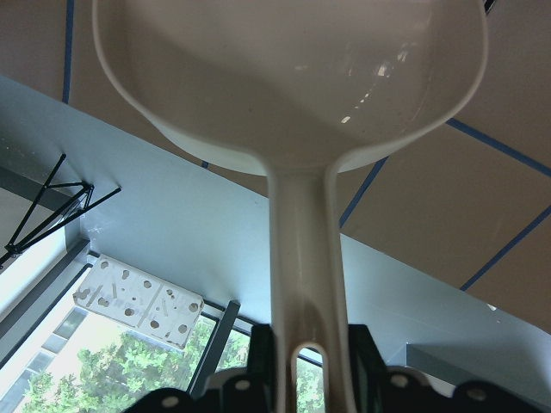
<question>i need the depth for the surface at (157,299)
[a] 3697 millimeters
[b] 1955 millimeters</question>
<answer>[b]</answer>
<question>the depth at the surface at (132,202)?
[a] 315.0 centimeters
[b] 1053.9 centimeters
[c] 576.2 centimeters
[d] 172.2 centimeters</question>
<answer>[d]</answer>
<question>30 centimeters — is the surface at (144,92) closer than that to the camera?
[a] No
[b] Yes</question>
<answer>[b]</answer>
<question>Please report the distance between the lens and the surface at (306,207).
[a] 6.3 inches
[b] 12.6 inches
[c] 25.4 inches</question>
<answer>[a]</answer>
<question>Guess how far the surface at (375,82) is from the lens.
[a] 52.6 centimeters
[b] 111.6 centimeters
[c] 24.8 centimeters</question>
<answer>[c]</answer>
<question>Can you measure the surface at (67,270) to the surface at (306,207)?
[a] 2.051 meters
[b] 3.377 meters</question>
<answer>[a]</answer>
